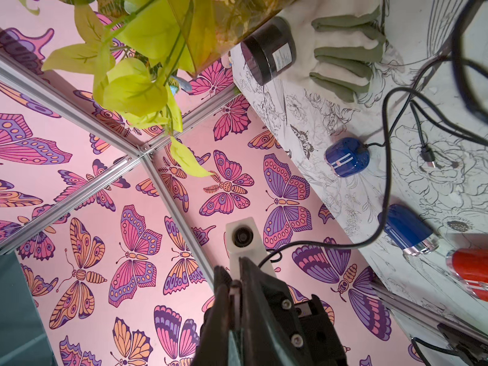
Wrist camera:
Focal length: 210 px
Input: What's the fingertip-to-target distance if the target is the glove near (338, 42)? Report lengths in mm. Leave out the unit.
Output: 267
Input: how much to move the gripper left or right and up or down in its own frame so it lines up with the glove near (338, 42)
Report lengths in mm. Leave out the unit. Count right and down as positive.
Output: 116, -113
